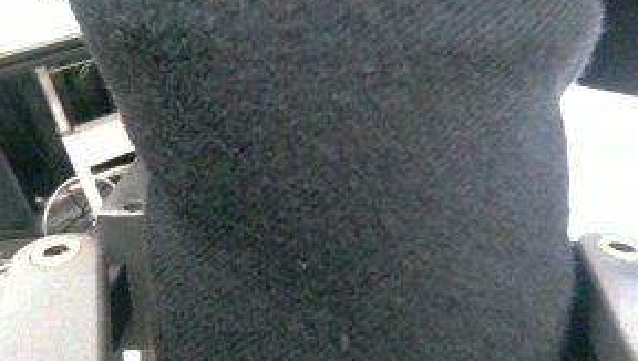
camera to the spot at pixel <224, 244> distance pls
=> 2.4 inches
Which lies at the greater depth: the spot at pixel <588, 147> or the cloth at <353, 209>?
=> the spot at pixel <588, 147>
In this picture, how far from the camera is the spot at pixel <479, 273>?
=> 2.4 inches
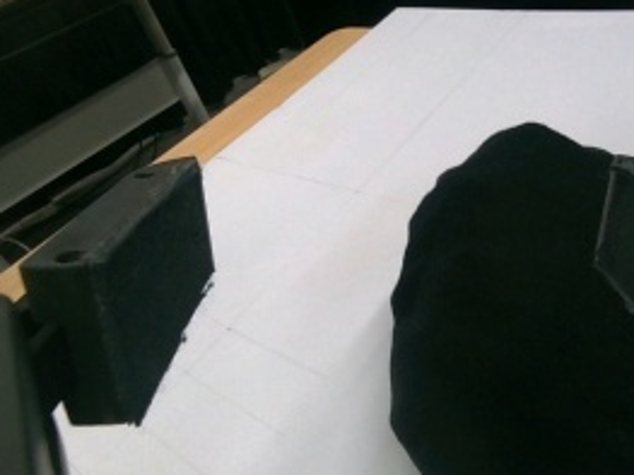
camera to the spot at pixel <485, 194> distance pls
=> 7.3 inches
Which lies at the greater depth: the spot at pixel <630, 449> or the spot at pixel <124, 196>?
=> the spot at pixel <630, 449>
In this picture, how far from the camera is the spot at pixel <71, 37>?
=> 62.9 inches
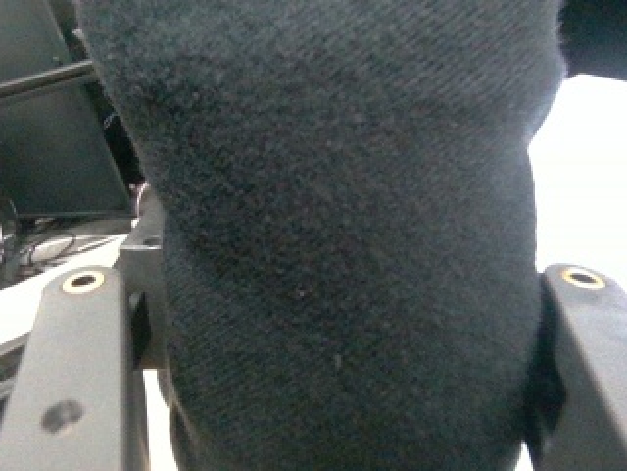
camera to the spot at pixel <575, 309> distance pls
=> 2.8 inches
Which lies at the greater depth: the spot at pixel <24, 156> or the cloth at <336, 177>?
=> the spot at pixel <24, 156>
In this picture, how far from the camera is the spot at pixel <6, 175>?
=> 55.7 inches
